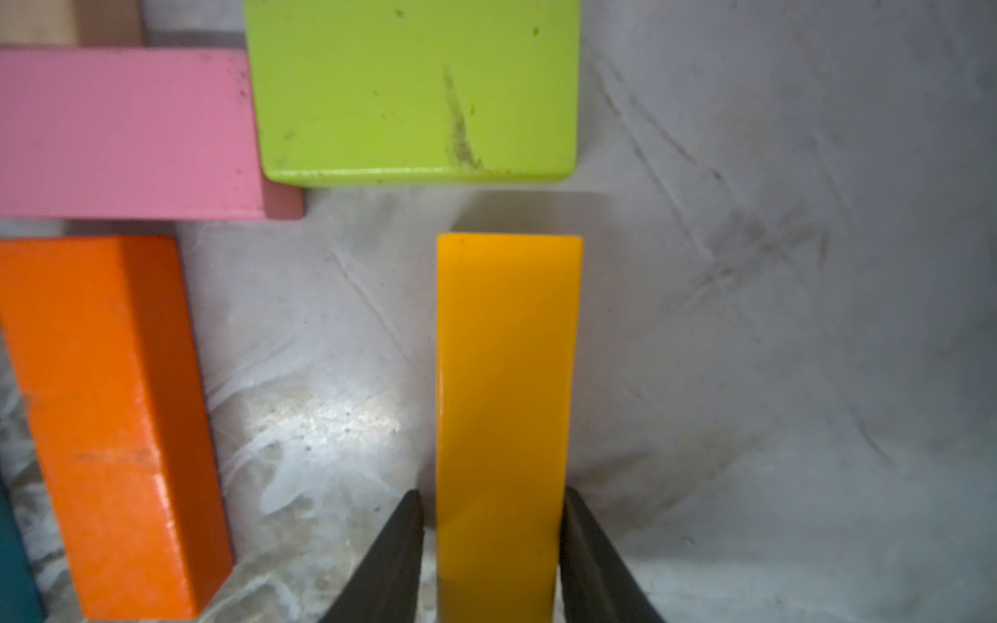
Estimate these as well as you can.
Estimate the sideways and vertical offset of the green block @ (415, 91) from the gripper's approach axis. It's 1.5 centimeters left and 9.3 centimeters up.
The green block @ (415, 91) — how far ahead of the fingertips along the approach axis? Close to 1.3 centimeters.
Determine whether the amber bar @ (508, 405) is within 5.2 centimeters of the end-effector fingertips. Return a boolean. true
